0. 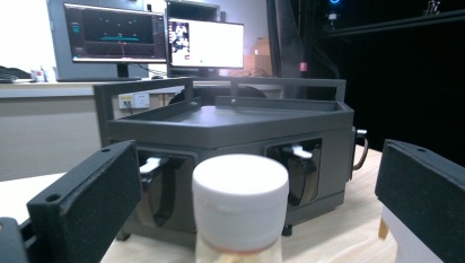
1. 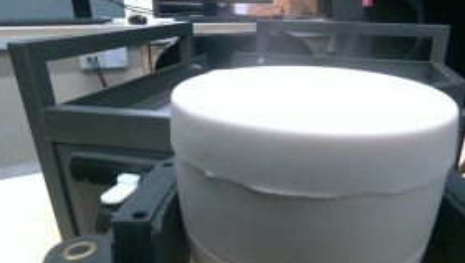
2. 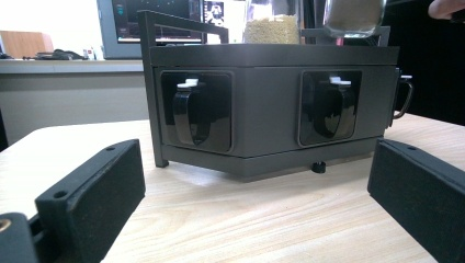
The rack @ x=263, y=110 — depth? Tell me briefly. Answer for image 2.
Around 0.27 meters.
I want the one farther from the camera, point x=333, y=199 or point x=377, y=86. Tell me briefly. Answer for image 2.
Point x=377, y=86, I'd say.
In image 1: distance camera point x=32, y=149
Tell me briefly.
Approximately 1.51 meters.
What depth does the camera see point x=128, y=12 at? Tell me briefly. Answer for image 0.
Roughly 1.72 meters.
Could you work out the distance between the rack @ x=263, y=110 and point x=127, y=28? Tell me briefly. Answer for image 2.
It comes to 1.80 meters.
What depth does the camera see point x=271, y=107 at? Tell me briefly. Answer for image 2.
Looks like 0.27 meters.
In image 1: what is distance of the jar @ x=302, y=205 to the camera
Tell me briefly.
Looks like 0.06 meters.
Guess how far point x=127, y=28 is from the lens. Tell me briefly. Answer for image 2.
I'd estimate 1.72 meters.
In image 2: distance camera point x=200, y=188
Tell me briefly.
Approximately 0.29 meters.
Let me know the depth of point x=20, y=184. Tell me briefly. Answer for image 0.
I'd estimate 0.47 meters.
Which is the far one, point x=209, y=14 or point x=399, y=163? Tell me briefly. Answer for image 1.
Point x=209, y=14 is the more distant one.
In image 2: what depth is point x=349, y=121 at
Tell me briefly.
It's 0.29 meters away.
